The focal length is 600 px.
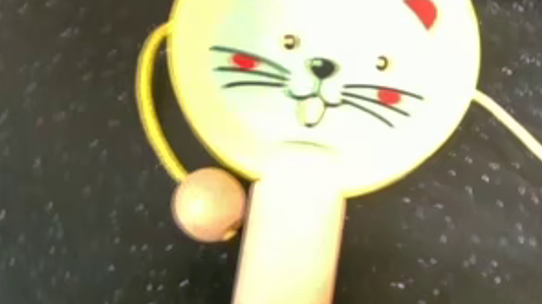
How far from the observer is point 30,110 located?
0.106 meters

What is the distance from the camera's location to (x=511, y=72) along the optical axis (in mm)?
109

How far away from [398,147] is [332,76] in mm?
15

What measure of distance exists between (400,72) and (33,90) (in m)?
0.063

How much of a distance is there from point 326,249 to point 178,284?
27mm

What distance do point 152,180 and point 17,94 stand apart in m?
0.029

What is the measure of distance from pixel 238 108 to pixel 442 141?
3.3 cm

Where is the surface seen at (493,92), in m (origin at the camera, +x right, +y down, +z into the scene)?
(0.039, -0.010, 0.108)

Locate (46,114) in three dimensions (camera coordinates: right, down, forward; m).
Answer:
(-0.040, -0.007, 0.106)

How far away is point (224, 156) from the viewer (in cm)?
9.5

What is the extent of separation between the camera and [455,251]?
10.2cm

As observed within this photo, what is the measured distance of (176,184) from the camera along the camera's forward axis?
10.4cm

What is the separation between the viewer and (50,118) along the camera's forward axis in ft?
0.347

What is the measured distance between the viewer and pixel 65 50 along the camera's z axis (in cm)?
10.9

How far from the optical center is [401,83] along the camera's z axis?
0.318 ft

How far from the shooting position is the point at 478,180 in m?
0.105

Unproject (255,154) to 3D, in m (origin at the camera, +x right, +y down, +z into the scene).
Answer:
(-0.002, 0.001, 0.094)
